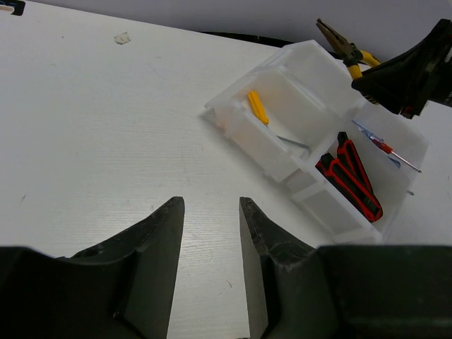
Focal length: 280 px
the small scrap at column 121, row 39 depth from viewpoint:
48.0 centimeters.
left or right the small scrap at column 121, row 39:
Left.
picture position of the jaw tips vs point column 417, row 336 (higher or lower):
Higher.
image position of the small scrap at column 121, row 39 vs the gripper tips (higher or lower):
Higher.
